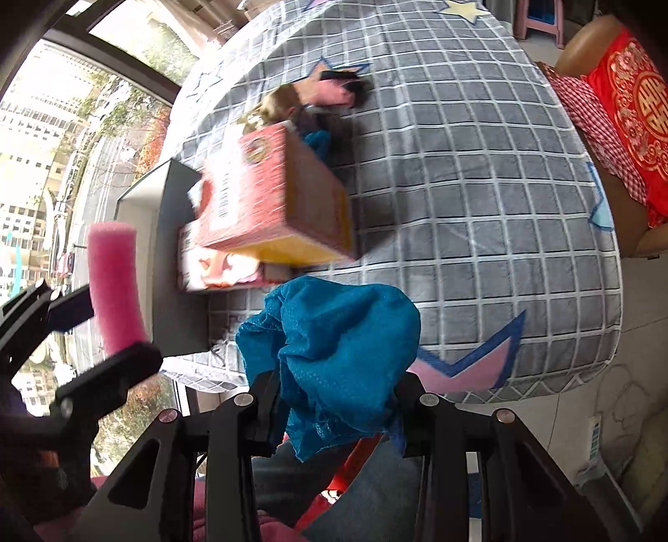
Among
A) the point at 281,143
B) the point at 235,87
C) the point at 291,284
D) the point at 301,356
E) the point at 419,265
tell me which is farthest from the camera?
the point at 235,87

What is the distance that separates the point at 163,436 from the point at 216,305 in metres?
0.320

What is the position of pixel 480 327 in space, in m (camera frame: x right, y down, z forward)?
(0.141, 0.041, 0.222)

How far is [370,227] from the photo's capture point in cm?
27.4

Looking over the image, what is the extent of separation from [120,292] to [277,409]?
0.071m

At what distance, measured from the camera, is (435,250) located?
247 mm

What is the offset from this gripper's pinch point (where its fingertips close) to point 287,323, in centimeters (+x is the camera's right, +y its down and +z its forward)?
(-1.9, -2.3, -4.0)

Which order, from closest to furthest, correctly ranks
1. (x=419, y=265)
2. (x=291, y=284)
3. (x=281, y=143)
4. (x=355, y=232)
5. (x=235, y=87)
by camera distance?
(x=291, y=284) → (x=281, y=143) → (x=419, y=265) → (x=355, y=232) → (x=235, y=87)

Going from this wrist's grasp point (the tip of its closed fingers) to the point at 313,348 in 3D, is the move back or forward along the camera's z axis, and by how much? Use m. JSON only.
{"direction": "back", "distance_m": 0.051}

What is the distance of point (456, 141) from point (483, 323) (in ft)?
0.676

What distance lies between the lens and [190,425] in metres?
0.065

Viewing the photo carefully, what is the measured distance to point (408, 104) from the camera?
26.4cm

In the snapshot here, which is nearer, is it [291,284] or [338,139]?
[291,284]

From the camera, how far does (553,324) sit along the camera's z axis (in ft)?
0.623

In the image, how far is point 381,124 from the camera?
0.277 m

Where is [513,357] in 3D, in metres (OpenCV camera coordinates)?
(0.176, 0.072, 0.205)

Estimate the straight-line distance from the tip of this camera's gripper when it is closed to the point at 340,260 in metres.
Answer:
0.157

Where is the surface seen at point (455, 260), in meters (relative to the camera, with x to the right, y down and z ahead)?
(0.120, -0.025, 0.239)

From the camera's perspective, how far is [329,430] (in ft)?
0.270

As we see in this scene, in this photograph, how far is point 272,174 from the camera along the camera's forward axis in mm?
144

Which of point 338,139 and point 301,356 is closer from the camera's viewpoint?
point 301,356

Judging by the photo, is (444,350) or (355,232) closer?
(444,350)

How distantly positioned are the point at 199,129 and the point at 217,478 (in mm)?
552

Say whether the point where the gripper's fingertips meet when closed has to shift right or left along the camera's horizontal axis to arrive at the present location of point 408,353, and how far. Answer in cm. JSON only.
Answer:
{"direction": "right", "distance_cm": 2.1}

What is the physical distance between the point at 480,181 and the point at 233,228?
248mm

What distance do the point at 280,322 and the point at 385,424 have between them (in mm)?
64

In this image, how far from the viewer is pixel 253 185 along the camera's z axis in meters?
0.148
